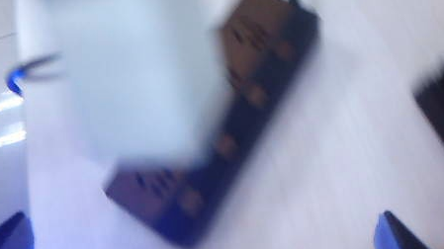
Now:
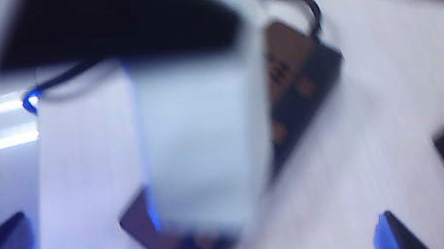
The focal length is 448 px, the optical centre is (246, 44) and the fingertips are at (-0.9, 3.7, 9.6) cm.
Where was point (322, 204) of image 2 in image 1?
[305, 163]
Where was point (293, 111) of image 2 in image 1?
[271, 73]
